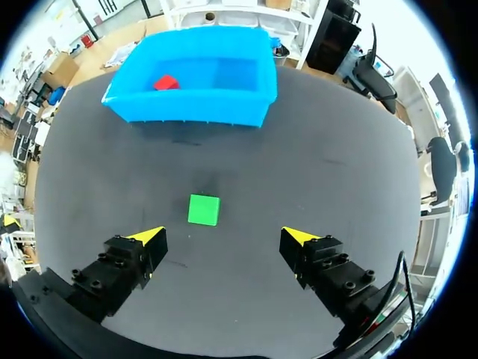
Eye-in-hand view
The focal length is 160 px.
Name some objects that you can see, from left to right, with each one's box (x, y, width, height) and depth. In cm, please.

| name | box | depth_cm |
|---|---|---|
| blue plastic bin | [102, 26, 175, 101] | 22.5 |
| red cube | [154, 75, 26, 15] | 18.9 |
| green cube | [187, 194, 33, 32] | 15.6 |

